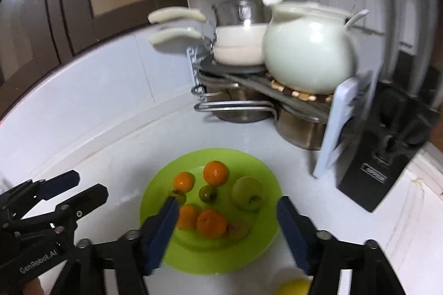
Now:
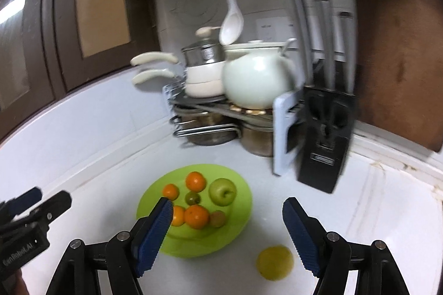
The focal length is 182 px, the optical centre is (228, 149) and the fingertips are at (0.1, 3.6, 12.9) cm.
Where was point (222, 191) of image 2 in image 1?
[247, 195]
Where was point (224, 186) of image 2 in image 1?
[250, 189]
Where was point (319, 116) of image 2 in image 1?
[389, 124]
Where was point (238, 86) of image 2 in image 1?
[283, 58]
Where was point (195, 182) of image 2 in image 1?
[215, 176]
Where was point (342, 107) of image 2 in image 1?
[424, 125]
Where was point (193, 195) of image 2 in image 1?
[210, 189]
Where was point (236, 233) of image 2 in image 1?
[258, 253]
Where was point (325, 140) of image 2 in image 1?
[384, 153]
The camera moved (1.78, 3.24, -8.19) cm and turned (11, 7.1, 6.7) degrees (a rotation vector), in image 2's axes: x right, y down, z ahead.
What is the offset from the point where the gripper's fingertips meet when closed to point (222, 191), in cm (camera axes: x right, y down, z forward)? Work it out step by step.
Match in image 1: (247, 195)
Lens distortion: small
Corrected for the turn = (247, 195) rotated by (-11, -7.1, -6.7) degrees = (233, 233)
Parallax in y = 233 - 191 = 42 px
Pixels from centre = 233 - 149 = 84 px
Depth = (focal length × move down - pixels from centre × move ahead) / parallax = (182 × 3.24 - 84 × (-8.19)) / 42 = (589.68 - (-687.96)) / 42 = 1277.64 / 42 = 30.4 cm
Right of the camera = (x - centre x) × depth / focal length = (222 - 228) × 30.4 / 182 = -1.0 cm
Down from the camera = (y - centre y) × depth / focal length = (191 - 149) × 30.4 / 182 = 7.0 cm
Offset = (right, down, depth) - fingertips = (-1.0, 7.0, 30.4) - (0.1, 3.6, 12.9) = (-1.1, 3.4, 17.5) cm
Between the fingers? no
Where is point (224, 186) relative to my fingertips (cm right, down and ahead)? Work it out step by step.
Match in image 1: (250, 189)
Lens distortion: small
Corrected for the turn = (250, 189) rotated by (-11, -7.1, -6.7) degrees = (235, 225)
Parallax in y = 225 - 186 = 39 px
Pixels from centre = 225 - 149 = 76 px
Depth = (focal length × move down - pixels from centre × move ahead) / parallax = (182 × 3.24 - 76 × (-8.19)) / 39 = (589.68 - (-622.44)) / 39 = 1212.12 / 39 = 31.1 cm
Right of the camera = (x - centre x) × depth / focal length = (224 - 228) × 31.1 / 182 = -0.7 cm
Down from the camera = (y - centre y) × depth / focal length = (186 - 149) × 31.1 / 182 = 6.3 cm
Offset = (right, down, depth) - fingertips = (-0.7, 6.3, 31.1) - (0.1, 3.6, 12.9) = (-0.8, 2.7, 18.2) cm
Between the fingers? no
